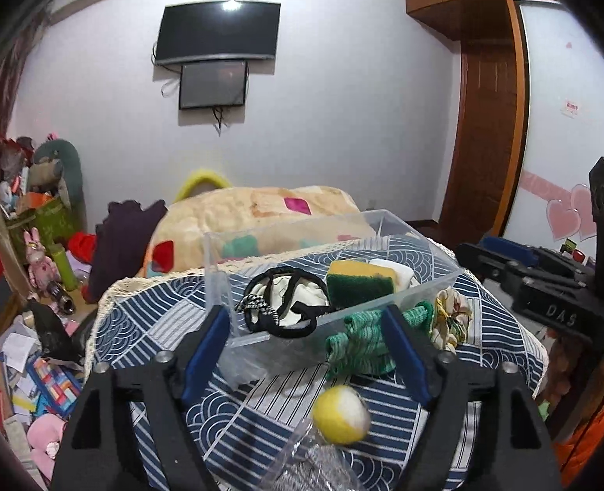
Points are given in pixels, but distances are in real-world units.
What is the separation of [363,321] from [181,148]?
4.861 ft

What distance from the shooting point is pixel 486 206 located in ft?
5.183

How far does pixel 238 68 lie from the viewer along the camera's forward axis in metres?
1.064

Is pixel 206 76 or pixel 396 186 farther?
pixel 396 186

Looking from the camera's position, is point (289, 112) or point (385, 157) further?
point (385, 157)

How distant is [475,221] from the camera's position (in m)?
1.712

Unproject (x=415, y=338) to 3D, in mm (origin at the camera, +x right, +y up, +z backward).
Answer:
(44, -36, -81)

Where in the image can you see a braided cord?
[261,304]

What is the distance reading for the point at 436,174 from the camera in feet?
6.543

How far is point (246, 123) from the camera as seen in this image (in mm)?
1312

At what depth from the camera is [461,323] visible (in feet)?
0.676

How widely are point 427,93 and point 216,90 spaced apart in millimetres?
1686

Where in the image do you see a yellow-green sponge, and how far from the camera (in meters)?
(360, 280), 0.211 meters

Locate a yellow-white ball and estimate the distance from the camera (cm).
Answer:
(340, 415), 13.0 cm

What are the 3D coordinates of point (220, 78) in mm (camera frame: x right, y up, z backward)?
(-463, 946, -1062)

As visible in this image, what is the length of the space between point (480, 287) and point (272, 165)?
1.426 meters

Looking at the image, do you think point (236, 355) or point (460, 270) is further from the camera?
point (460, 270)

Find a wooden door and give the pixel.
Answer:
[486,130]

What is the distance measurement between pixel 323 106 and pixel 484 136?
1416 mm

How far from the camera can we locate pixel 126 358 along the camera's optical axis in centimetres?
19.0

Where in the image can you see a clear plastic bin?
(430, 291)

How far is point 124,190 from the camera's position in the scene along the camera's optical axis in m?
1.213

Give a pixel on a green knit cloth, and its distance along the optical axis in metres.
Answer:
[360, 340], 0.160 metres
